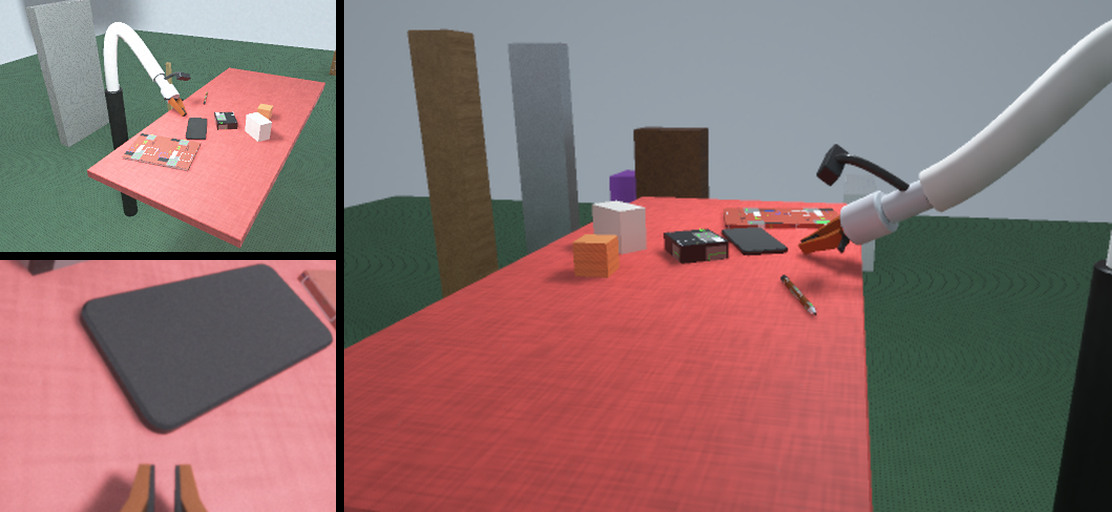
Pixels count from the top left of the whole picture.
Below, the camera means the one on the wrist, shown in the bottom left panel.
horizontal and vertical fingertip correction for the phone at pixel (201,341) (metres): right by 0.019, up by 0.031
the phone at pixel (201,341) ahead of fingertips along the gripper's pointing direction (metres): 0.074
